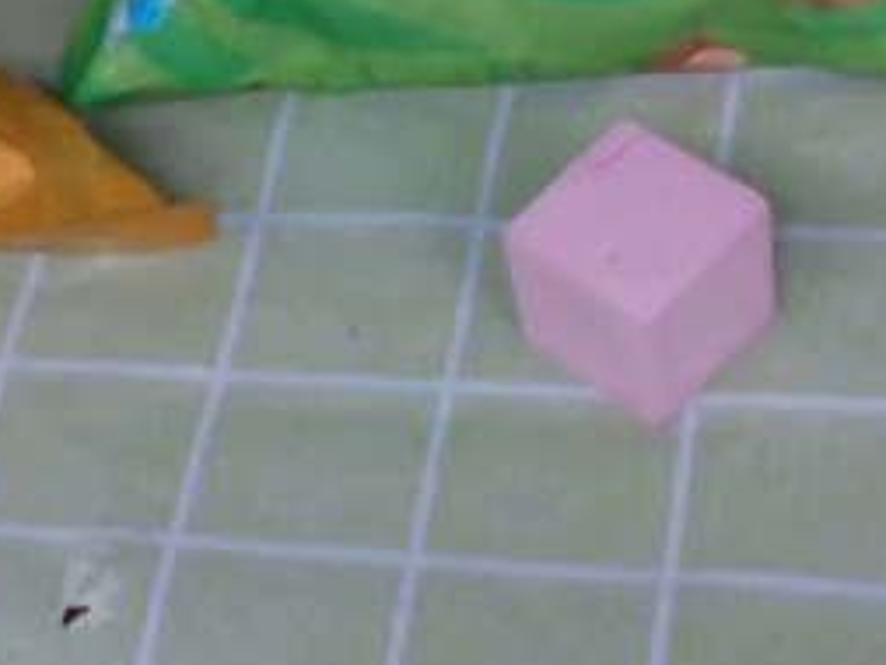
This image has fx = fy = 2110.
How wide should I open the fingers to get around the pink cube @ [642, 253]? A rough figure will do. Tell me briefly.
48 millimeters wide.
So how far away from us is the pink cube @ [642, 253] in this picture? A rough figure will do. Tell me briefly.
381 millimeters, roughly.
